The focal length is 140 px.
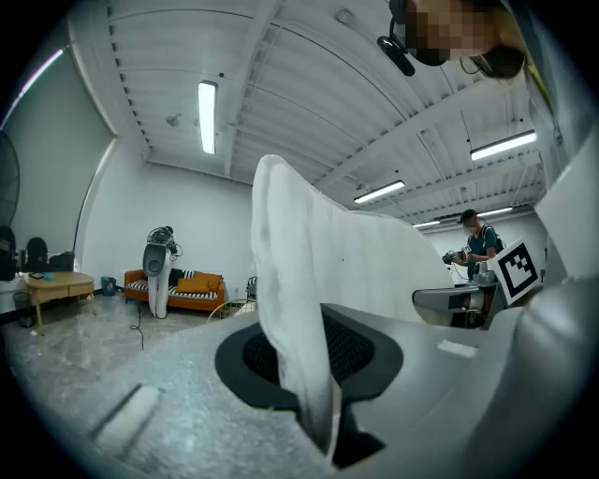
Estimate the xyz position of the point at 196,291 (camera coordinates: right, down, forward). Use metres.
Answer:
(-1.687, 0.872, 1.882)

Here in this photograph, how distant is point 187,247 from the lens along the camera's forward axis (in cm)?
227.7

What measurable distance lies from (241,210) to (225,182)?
0.716 m

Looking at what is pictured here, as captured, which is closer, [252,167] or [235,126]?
[235,126]

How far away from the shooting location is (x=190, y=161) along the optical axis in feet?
7.530

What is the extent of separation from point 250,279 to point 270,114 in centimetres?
240.0

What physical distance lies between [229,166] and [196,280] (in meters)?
2.166

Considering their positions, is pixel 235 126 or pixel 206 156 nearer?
pixel 235 126

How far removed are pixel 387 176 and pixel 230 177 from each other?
126.85 inches

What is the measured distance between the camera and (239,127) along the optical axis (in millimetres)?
1518

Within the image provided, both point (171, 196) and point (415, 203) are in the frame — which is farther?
point (415, 203)

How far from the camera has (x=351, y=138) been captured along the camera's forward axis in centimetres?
175.2

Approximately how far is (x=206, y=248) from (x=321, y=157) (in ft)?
8.966

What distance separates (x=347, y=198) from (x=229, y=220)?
296.0 centimetres

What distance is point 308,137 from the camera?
184.7 cm

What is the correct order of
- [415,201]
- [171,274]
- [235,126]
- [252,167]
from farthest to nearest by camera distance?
1. [415,201]
2. [252,167]
3. [171,274]
4. [235,126]

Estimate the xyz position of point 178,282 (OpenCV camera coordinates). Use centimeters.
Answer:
(-203.5, 74.5, 184.8)

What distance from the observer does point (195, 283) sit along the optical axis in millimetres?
2002

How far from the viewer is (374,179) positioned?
2611 mm

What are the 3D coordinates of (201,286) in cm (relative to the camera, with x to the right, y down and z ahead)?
(-167.6, 83.6, 202.4)

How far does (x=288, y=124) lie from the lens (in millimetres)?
1635

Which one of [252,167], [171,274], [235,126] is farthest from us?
[252,167]

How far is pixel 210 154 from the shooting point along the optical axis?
2.228 meters
